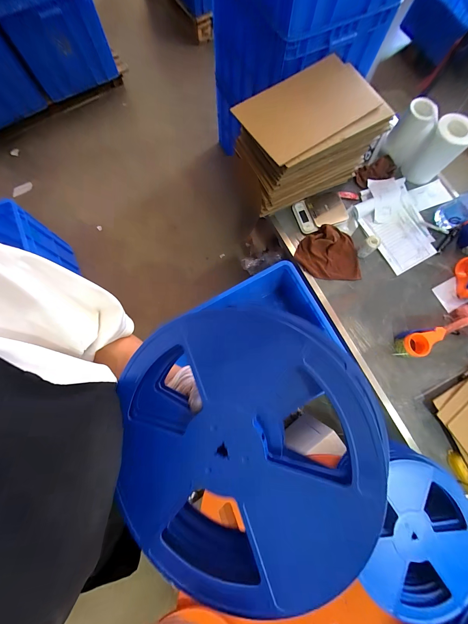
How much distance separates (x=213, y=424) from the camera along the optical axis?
0.898 ft

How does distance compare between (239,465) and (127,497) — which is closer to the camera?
(239,465)

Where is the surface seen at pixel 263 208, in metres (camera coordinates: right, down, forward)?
(0.113, -0.403, 0.904)

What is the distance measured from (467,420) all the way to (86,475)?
1.082 meters

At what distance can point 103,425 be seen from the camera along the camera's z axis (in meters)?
0.255

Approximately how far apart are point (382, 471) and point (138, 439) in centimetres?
28.2

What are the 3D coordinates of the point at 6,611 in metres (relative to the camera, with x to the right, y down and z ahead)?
(-0.151, 0.199, 0.155)

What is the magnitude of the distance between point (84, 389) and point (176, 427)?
0.394ft

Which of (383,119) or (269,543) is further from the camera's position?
(383,119)

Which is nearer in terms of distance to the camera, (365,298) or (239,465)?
(239,465)

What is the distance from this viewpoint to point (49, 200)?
1.575m

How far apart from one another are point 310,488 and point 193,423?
0.473 feet

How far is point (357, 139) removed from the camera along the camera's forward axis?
76.6 cm

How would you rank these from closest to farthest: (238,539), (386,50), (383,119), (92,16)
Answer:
(238,539)
(383,119)
(92,16)
(386,50)

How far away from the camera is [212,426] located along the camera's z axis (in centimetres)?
27.4

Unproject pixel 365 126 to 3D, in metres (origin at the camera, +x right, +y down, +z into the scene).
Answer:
(0.413, -0.580, 0.730)

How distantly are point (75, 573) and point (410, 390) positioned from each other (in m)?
1.001

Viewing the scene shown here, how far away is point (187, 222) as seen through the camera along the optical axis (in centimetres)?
159.6

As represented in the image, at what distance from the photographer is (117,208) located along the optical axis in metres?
1.639

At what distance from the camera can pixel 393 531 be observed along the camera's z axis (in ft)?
1.826

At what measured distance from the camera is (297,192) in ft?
2.828

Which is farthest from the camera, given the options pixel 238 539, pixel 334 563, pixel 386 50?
pixel 386 50

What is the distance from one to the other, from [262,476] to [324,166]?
93.3 centimetres
